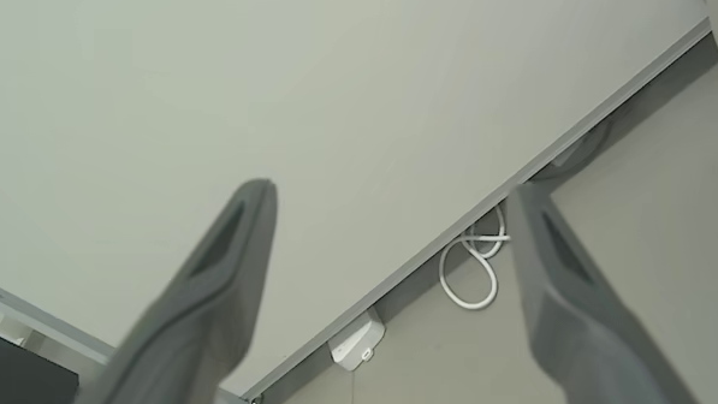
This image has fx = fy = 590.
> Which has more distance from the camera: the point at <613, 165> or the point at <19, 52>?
Probably the point at <613, 165>.
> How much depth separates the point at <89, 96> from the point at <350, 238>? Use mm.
Estimated 140 millimeters.
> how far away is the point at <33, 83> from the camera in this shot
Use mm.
Approximately 698 millimeters.
